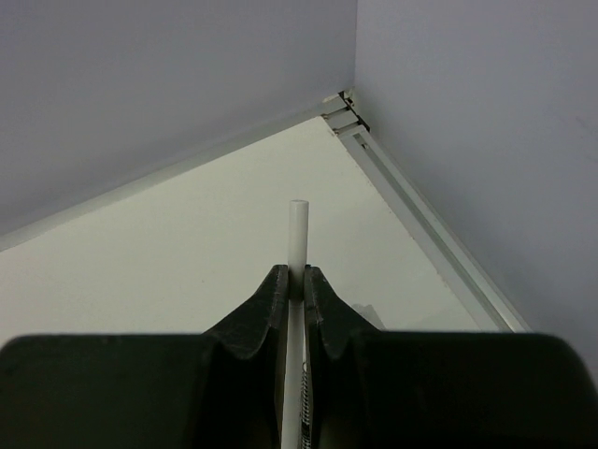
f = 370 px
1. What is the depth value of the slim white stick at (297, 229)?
14.8 centimeters
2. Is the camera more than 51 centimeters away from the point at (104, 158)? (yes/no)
No
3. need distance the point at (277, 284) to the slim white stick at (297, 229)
3.4 centimeters
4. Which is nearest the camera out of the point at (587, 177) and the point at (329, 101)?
The point at (587, 177)
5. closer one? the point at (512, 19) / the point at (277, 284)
The point at (277, 284)
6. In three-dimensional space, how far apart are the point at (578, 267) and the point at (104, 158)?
45.1 centimeters
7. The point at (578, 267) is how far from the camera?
26.5 centimeters
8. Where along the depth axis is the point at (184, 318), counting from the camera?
33.2 centimeters
